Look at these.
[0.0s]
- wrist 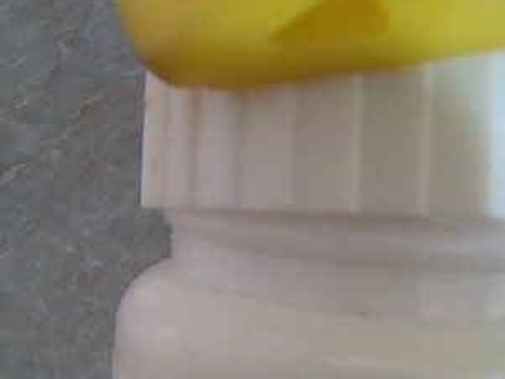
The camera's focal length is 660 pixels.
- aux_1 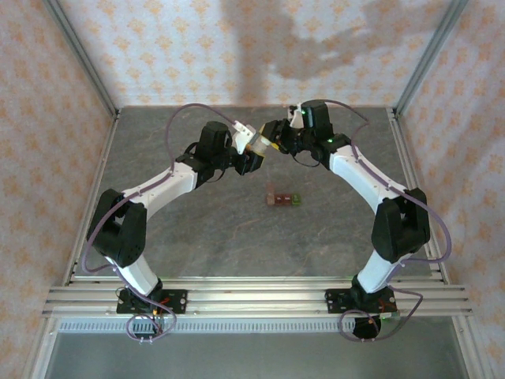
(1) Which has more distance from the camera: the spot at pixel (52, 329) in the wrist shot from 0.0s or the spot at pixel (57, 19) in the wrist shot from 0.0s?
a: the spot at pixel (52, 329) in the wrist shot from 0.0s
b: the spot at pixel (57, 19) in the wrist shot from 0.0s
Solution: b
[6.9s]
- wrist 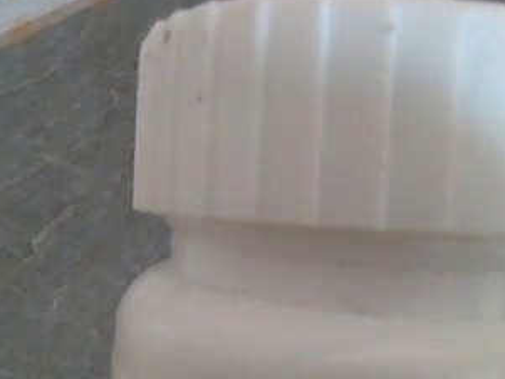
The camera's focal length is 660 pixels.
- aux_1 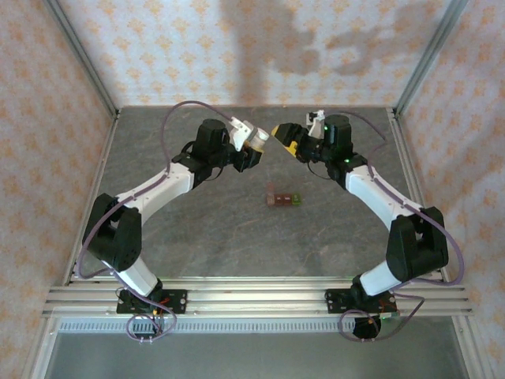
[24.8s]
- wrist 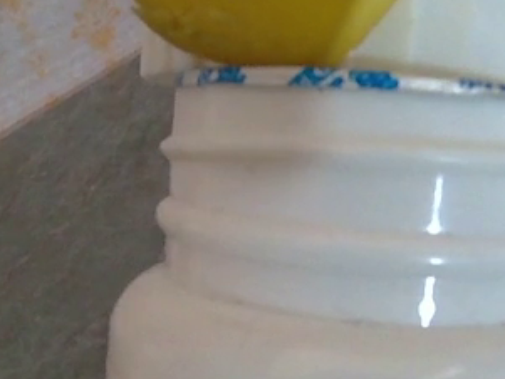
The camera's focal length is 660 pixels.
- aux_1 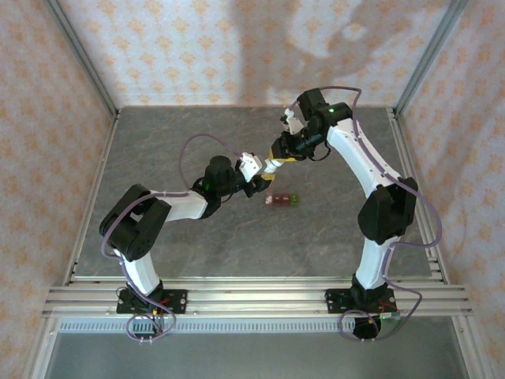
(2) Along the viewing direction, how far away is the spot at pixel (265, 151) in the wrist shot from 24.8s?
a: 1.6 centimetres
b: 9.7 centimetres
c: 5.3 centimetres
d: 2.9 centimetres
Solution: c
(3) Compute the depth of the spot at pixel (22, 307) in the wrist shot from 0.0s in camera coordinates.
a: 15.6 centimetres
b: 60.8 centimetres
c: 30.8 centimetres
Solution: c
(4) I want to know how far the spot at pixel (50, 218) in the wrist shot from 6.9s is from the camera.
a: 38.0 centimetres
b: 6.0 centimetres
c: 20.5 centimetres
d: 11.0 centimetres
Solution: a
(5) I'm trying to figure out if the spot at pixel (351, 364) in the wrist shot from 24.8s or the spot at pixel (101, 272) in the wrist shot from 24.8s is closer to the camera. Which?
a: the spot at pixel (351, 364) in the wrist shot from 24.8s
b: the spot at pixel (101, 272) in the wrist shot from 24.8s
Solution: a
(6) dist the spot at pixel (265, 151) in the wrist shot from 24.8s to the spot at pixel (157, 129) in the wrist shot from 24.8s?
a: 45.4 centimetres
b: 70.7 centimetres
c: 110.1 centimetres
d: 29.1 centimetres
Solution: a
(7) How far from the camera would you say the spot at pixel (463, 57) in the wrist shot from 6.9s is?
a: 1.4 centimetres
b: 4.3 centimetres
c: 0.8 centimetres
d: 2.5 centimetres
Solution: b
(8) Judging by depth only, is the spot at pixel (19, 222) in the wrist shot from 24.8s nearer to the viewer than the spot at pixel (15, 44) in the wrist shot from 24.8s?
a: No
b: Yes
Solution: b
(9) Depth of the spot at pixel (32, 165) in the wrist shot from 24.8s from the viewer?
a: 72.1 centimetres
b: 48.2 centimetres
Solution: b
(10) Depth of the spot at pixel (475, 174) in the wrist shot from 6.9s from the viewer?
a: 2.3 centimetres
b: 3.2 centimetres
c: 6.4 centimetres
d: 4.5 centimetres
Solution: d
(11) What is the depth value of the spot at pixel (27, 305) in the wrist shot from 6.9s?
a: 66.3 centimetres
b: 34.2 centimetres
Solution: b
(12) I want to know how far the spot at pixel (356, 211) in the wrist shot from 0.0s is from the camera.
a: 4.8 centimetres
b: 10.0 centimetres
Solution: a
